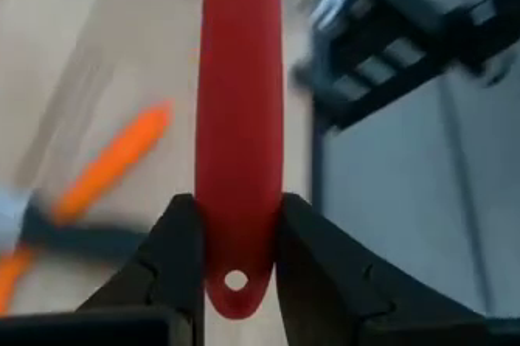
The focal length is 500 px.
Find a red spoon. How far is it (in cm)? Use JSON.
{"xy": [241, 98], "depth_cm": 9.3}
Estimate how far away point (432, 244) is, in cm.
172.3
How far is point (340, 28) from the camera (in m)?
0.591
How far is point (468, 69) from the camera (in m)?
0.620
